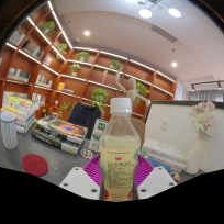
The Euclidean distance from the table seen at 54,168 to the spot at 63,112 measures 2.5 m.
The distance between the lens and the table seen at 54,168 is 0.2 m.
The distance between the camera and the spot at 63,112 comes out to 2.4 m.
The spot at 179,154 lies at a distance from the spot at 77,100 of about 2.5 m.
